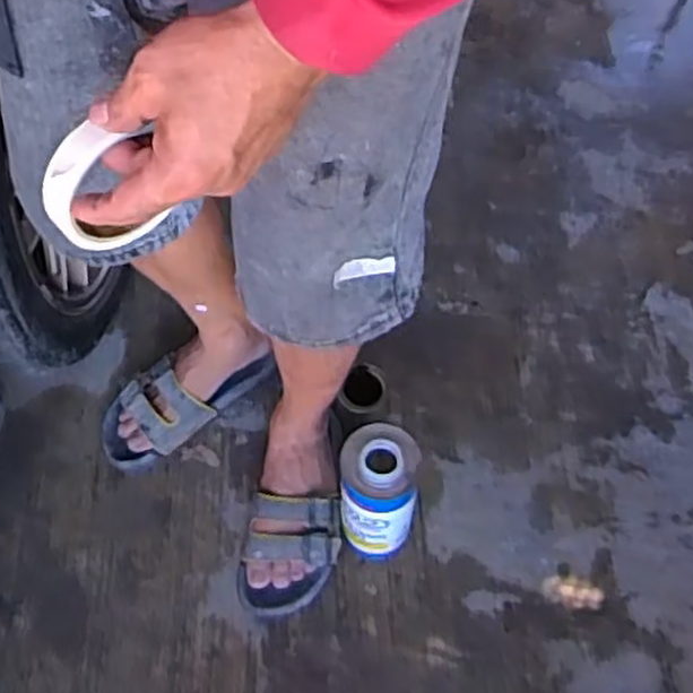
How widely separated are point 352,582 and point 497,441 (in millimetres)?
265

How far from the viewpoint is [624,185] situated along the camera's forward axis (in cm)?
130.2

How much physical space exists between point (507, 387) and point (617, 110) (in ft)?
1.83

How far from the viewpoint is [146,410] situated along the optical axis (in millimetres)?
1046

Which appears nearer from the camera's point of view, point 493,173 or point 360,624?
point 360,624

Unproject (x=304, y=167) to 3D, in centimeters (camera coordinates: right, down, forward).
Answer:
(-2.8, -11.7, 54.6)

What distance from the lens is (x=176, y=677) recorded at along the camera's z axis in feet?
3.15

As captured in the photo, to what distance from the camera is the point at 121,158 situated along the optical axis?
45.5 centimetres

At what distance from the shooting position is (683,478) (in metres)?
1.08

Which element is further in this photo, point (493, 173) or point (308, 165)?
point (493, 173)

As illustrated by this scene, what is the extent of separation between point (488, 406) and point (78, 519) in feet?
1.80

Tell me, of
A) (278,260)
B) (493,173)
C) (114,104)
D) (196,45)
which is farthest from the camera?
(493,173)

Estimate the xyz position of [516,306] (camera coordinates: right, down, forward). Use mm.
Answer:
(240, -57, 1200)

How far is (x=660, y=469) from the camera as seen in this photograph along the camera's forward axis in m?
1.08

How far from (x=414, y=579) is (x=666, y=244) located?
62.6 centimetres

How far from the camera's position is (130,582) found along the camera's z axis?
3.314 ft

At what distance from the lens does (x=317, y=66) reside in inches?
15.47

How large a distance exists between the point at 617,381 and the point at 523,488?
0.682 feet

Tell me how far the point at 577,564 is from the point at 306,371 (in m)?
0.44

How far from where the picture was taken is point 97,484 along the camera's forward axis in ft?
3.50

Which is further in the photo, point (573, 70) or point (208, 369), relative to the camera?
point (573, 70)

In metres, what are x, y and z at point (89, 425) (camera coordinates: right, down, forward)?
(-0.340, 0.105, 1.103)

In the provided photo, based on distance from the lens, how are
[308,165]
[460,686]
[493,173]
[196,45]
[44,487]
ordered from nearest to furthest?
[196,45], [308,165], [460,686], [44,487], [493,173]
